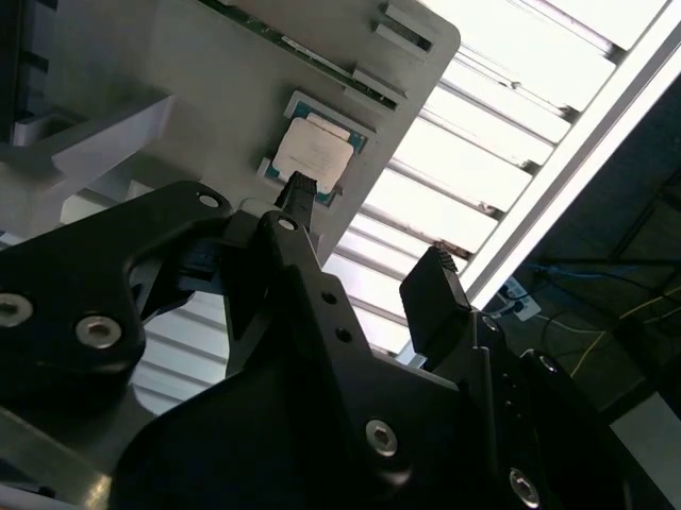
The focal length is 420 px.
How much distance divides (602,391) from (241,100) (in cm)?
177.0

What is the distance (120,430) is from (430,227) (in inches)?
10.99

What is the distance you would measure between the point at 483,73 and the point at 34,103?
0.956ft

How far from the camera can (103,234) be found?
0.082m

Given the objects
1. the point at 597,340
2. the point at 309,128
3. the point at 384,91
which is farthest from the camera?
the point at 597,340

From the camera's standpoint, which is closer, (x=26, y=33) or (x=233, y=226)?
(x=233, y=226)

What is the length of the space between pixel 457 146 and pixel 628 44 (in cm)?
11.3

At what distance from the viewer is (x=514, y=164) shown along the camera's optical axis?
291mm

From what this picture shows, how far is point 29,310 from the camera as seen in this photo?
6.1 cm

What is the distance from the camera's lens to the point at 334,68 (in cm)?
24.8

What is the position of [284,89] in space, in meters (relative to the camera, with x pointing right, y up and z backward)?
(-0.034, 0.102, -0.263)

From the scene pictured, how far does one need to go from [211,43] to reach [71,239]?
21.5cm

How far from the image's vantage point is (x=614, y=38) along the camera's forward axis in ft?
0.815

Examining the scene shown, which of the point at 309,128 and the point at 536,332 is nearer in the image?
the point at 309,128

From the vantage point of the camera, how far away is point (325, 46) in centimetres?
24.9

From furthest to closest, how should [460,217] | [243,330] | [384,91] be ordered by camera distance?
[460,217]
[384,91]
[243,330]

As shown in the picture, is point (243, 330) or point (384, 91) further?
point (384, 91)

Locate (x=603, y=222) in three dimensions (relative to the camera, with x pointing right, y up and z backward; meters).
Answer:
(0.763, 0.085, -1.203)

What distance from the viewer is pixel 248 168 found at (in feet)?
0.951

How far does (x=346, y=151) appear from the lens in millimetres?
267

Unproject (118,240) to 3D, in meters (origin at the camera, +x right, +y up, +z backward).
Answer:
(-0.043, 0.002, -0.082)

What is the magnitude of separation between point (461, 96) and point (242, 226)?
0.207 metres

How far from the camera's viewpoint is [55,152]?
16.8 cm
